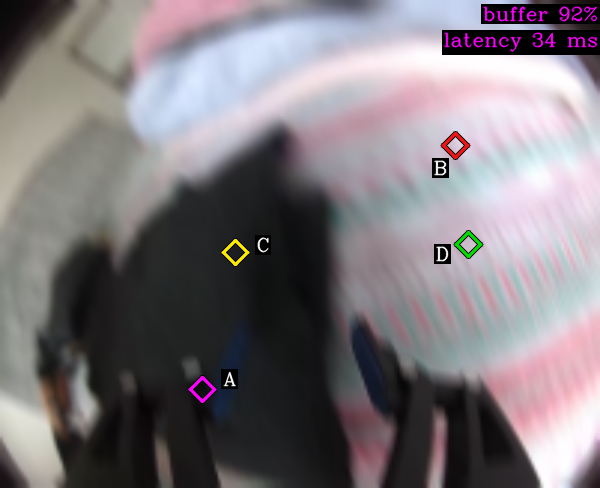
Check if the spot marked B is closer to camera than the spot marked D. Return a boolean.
False
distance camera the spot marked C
23.1cm.
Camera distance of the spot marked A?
6.8cm.
